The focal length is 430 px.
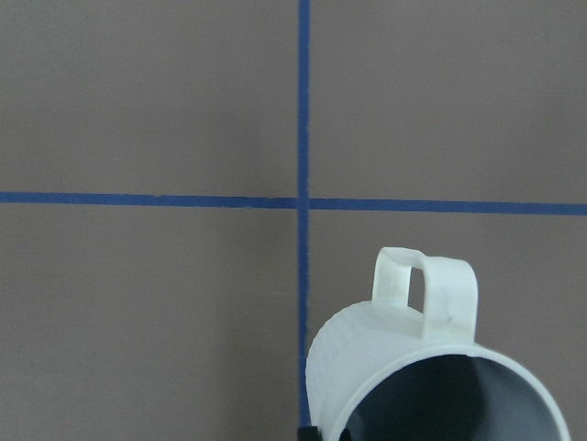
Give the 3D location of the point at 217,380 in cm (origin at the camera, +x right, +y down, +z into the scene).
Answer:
(-6.6, 13.7, 37.1)

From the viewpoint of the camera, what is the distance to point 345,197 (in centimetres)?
36.4

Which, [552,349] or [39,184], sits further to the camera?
[39,184]

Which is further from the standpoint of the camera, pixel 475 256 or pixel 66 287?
pixel 66 287

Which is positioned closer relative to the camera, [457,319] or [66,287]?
[457,319]

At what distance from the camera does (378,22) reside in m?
0.362

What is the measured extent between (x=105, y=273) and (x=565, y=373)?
400 millimetres

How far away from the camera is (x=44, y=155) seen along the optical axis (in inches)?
15.02

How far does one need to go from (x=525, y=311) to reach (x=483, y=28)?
9.41 inches

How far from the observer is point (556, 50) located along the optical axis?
353 mm

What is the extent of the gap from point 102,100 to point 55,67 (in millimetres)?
53

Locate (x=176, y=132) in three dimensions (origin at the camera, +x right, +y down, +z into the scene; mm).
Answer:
(-103, -79, 374)

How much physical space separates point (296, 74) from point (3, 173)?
0.912 ft

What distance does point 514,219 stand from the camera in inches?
13.95

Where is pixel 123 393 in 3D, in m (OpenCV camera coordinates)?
(-0.151, 0.151, 0.377)

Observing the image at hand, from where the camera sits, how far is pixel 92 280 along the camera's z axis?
37.9 cm

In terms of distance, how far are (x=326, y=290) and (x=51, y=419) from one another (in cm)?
27.3

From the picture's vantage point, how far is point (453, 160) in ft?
1.174

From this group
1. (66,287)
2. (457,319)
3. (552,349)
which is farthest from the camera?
(66,287)

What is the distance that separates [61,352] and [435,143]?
375 millimetres

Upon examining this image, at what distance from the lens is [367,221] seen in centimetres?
36.2

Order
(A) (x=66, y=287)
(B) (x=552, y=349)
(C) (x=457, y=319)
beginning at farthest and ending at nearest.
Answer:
1. (A) (x=66, y=287)
2. (B) (x=552, y=349)
3. (C) (x=457, y=319)

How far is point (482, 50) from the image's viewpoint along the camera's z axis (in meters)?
0.356
